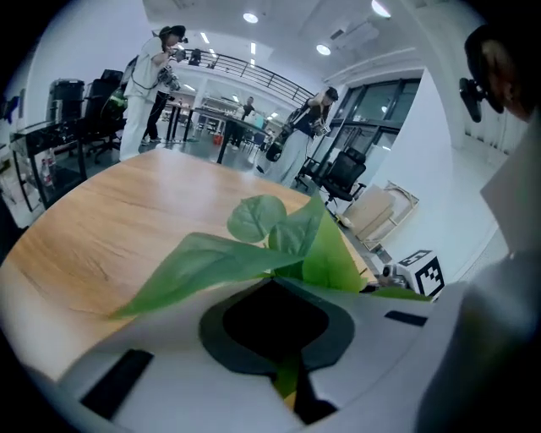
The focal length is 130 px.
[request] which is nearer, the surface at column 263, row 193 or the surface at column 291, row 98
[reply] the surface at column 263, row 193
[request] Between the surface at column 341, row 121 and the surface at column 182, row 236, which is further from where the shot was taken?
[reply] the surface at column 341, row 121
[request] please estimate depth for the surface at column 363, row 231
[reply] 2.07 metres
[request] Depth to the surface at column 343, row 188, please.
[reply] 2.03 metres
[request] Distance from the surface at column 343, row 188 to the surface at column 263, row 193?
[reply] 1.98 metres
